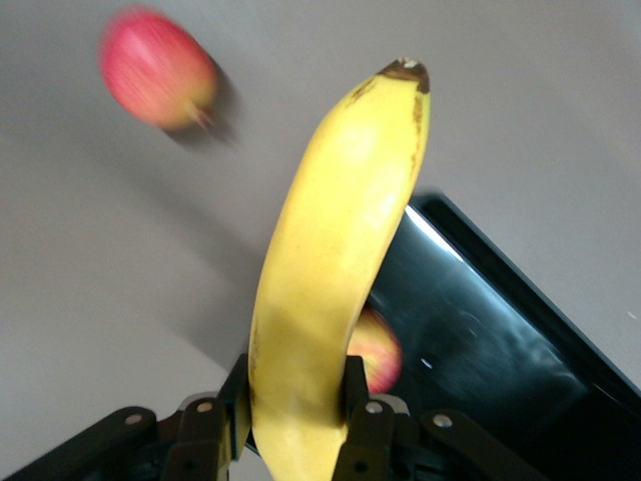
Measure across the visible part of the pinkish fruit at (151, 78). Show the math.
True size ≈ 7.1 cm
Edge pixels: (126, 108), (190, 35)
Size in pixels = √((190 - 126)² + (108 - 35)²) = 97 px
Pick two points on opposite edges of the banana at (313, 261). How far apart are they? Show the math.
True size ≈ 3.5 cm
Edge pixels: (268, 249), (374, 278)
Size in pixels = √((374 - 268)² + (278 - 249)²) = 110 px
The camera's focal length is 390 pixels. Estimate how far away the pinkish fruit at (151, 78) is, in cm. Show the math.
Depth = focal length · true size / size in pixels = 390 · 7.1 / 97 = 28.5 cm
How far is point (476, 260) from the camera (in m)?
0.368
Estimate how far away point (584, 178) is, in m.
0.356
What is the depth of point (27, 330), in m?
0.381
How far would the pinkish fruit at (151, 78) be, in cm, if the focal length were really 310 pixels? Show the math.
Depth = focal length · true size / size in pixels = 310 · 7.1 / 97 = 22.7 cm
